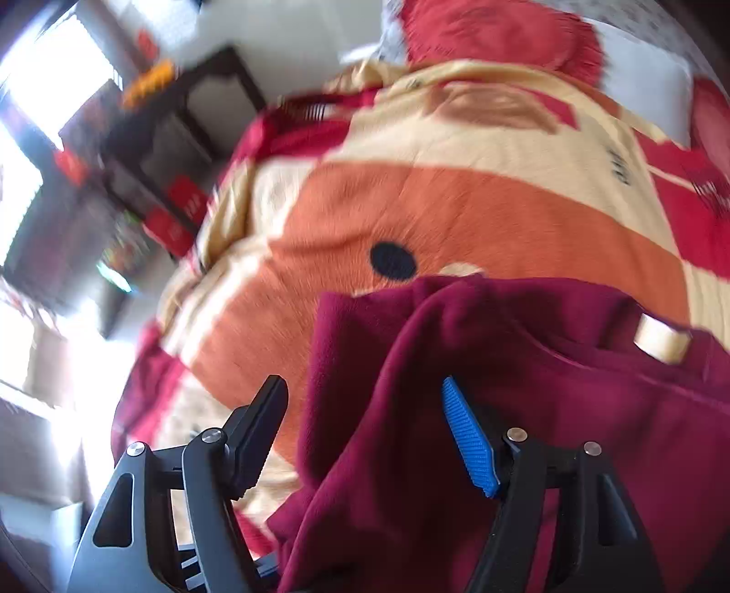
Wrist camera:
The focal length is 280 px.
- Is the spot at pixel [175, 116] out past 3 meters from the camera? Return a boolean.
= false
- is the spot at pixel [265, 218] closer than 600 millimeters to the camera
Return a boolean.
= true
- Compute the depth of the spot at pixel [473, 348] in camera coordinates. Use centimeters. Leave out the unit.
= 12.0
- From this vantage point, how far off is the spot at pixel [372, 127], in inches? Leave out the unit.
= 9.8
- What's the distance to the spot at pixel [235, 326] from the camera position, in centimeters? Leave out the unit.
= 21.6
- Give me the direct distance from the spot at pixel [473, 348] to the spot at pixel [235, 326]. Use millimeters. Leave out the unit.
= 184
